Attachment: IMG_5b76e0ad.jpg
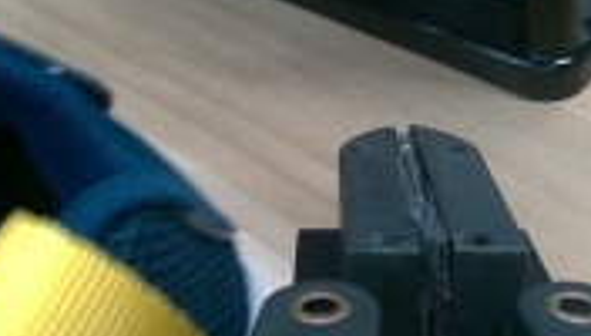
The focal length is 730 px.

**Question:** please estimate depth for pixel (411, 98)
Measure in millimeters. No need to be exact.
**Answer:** 222mm

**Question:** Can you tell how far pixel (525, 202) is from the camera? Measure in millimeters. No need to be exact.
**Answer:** 187mm

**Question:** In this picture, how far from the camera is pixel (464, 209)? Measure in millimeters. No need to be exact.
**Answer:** 83mm

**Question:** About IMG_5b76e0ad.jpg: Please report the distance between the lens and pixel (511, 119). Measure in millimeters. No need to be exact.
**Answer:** 207mm

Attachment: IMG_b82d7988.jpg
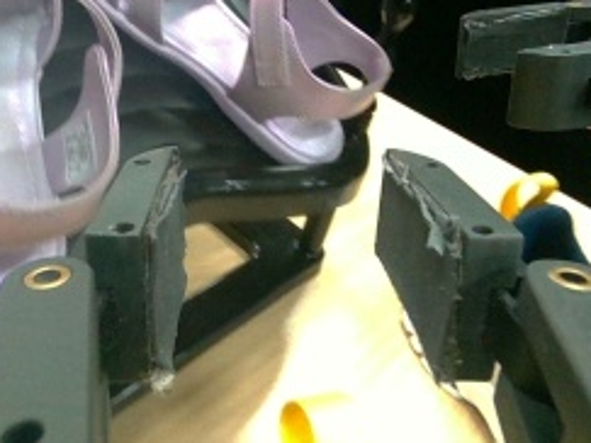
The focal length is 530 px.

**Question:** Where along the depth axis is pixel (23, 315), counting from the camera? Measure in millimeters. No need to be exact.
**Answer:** 62mm

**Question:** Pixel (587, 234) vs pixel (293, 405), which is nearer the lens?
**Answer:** pixel (293, 405)

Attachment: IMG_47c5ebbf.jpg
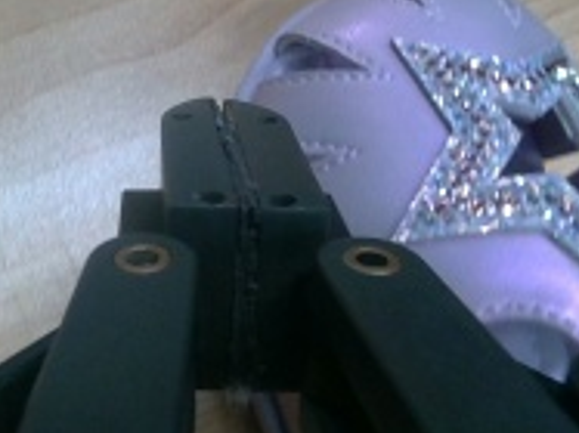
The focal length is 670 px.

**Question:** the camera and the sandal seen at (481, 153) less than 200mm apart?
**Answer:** yes

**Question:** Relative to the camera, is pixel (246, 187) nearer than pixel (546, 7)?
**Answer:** yes

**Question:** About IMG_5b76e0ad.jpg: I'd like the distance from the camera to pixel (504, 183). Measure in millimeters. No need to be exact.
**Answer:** 193mm

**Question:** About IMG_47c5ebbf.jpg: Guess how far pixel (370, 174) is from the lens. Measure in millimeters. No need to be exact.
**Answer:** 98mm

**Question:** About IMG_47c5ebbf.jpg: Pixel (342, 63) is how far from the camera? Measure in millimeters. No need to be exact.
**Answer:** 107mm

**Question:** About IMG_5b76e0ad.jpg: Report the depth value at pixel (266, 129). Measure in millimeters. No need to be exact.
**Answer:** 228mm

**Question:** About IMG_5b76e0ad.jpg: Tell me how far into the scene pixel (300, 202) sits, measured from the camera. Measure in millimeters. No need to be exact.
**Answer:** 205mm

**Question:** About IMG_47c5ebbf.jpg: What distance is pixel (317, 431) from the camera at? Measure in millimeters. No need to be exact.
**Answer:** 81mm

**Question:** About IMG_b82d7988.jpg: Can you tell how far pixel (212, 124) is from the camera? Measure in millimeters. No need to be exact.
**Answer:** 244mm

